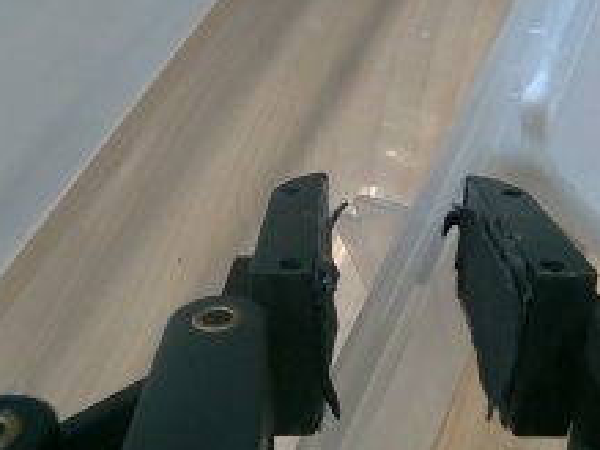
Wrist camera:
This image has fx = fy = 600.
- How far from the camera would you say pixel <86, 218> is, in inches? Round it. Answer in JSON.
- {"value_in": 10}
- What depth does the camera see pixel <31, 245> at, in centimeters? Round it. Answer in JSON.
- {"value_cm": 26}
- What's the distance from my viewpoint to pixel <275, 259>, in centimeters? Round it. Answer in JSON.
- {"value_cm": 9}
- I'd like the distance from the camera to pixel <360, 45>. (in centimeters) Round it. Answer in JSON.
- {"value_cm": 27}
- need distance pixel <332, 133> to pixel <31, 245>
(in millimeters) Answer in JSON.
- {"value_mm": 137}
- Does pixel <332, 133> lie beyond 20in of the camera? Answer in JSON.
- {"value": false}
